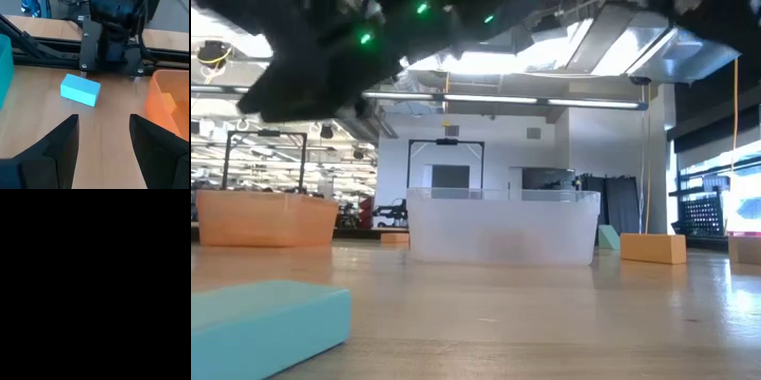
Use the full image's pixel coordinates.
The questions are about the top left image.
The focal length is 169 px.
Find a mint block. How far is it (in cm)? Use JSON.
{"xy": [80, 89], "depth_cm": 28.1}
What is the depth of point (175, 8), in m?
2.903
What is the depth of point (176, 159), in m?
0.062
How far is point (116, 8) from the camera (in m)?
0.258
